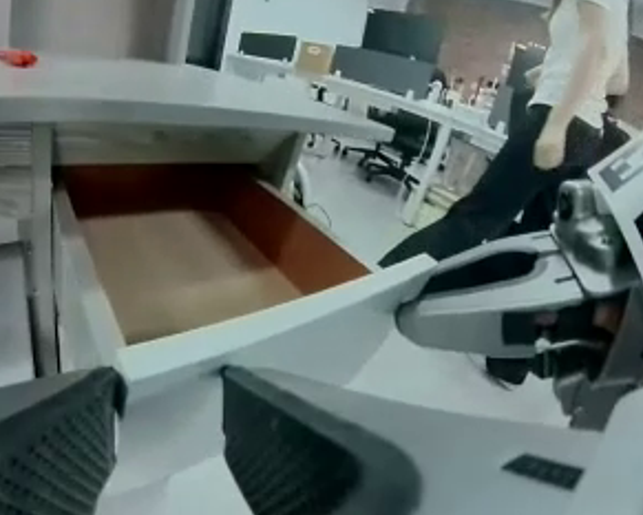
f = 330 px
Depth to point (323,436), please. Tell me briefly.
8.1 cm or so.
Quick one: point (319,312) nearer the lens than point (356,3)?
Yes
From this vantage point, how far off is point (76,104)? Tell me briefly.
10.3 cm or so.
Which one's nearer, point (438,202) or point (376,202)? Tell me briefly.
That would be point (438,202).
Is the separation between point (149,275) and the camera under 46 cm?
Yes
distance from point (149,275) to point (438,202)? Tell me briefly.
Close to 228.0 cm.
